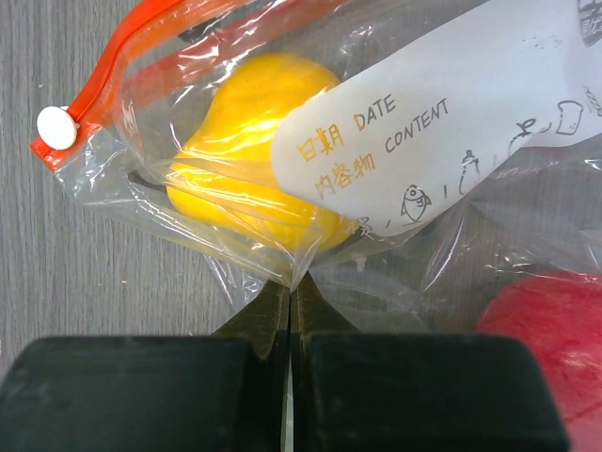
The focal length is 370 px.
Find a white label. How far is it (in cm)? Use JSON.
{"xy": [388, 150], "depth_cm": 9.9}
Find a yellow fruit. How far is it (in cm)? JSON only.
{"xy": [275, 84], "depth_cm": 12.7}
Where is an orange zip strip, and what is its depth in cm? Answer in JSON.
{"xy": [174, 16], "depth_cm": 11.3}
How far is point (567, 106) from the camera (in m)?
0.101
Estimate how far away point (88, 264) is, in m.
0.193
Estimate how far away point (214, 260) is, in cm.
18.9
